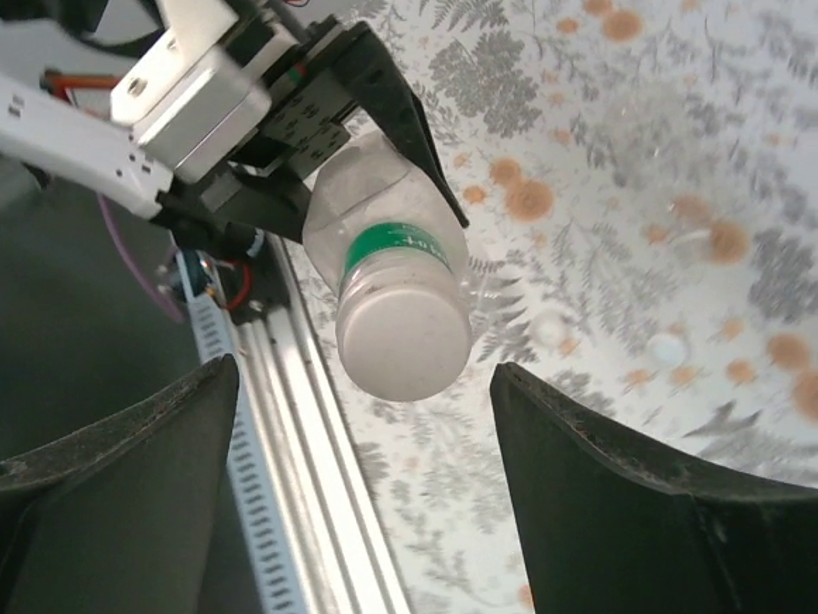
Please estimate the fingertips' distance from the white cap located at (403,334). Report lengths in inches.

0.6 inches

